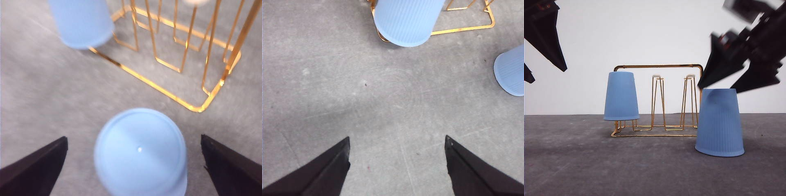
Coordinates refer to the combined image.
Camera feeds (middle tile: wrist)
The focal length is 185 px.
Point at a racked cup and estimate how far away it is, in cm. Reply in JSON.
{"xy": [405, 21], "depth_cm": 21.6}
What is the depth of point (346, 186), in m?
0.229
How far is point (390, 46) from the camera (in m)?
0.296
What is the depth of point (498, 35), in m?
0.359
